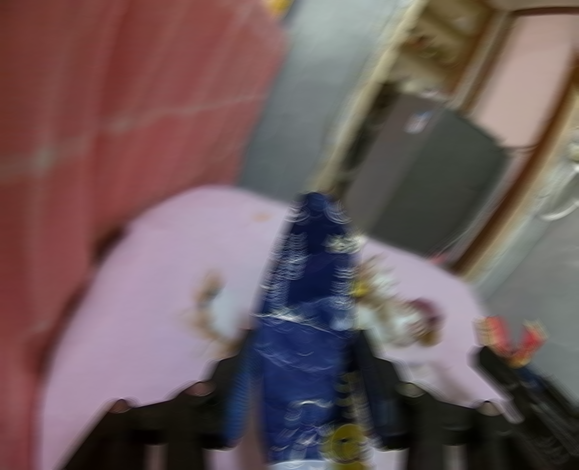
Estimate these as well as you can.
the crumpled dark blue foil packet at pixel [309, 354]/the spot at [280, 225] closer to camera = the crumpled dark blue foil packet at pixel [309, 354]
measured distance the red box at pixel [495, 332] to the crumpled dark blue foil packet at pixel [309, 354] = 15.8 cm
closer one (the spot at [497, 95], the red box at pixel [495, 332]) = the red box at pixel [495, 332]
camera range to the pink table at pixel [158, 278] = 19.1 cm
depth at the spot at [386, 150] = 128.3 cm
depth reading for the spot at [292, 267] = 13.2 cm
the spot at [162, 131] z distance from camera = 18.9 cm
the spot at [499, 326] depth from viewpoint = 16.0 cm
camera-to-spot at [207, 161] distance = 36.3 cm
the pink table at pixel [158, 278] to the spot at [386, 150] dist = 132.2 cm
